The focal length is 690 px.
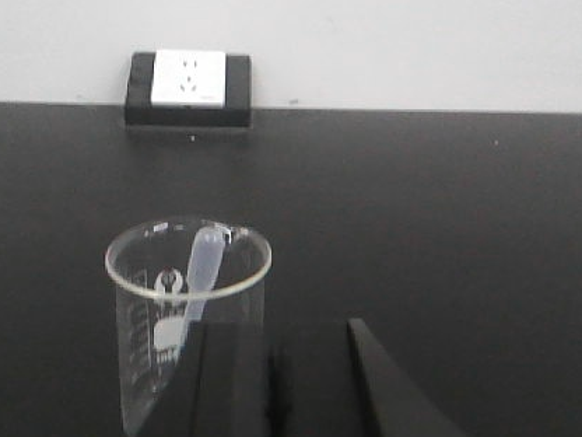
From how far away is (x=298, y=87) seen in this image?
0.86 meters

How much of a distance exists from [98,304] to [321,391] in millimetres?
371

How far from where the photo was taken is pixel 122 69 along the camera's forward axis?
84.1cm

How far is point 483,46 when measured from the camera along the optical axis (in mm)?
850

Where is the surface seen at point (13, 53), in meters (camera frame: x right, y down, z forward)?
(-0.337, -0.200, 0.827)

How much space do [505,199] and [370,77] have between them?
0.976ft

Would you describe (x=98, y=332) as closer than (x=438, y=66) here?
Yes

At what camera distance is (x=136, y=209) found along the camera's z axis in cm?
58.2

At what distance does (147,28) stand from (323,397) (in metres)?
0.79

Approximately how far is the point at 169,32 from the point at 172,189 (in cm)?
28.8

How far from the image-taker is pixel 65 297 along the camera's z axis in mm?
451

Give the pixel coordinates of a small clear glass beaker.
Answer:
[161,320]

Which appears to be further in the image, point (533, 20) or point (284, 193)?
point (533, 20)

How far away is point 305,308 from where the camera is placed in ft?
1.47

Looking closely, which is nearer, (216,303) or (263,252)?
(216,303)

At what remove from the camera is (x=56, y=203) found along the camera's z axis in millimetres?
586

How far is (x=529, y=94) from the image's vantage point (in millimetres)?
877

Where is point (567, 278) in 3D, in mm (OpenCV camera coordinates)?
(196, 42, 501)
